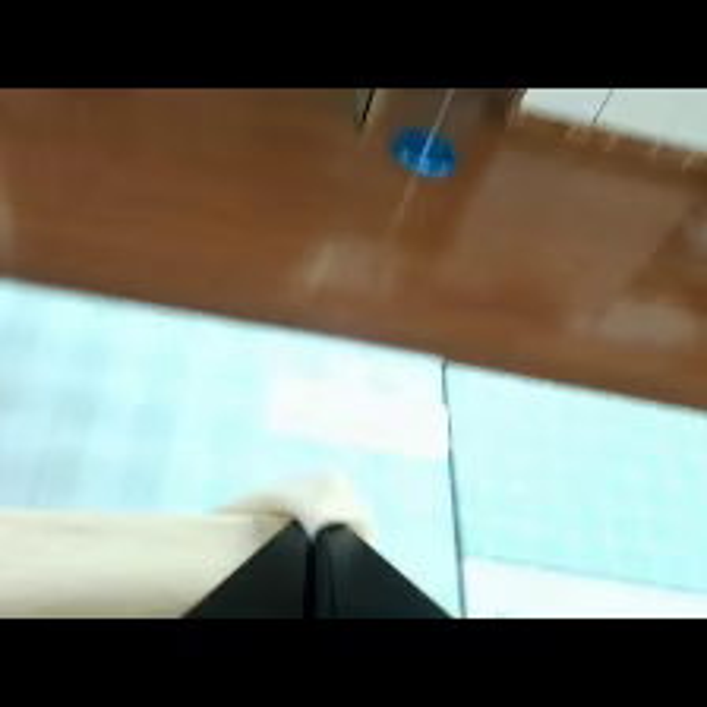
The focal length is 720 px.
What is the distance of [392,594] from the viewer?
141mm

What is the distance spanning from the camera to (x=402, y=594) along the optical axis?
0.14 m

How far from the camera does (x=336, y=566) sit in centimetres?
15.9
